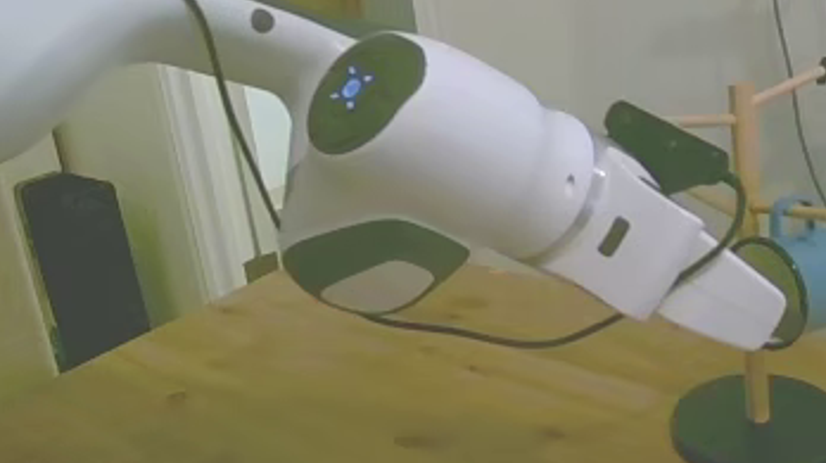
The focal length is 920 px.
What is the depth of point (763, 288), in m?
0.491
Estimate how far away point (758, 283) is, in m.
0.489
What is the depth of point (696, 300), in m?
0.479
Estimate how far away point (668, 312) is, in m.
0.481
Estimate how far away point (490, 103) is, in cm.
44.9
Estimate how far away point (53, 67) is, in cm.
40.7
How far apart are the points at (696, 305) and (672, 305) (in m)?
0.012
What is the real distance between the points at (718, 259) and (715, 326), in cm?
3.7
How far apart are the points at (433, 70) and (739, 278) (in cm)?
19.5
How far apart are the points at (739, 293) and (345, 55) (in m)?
0.239
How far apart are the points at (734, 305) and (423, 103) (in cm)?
19.9
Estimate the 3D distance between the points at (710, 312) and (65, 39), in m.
0.341
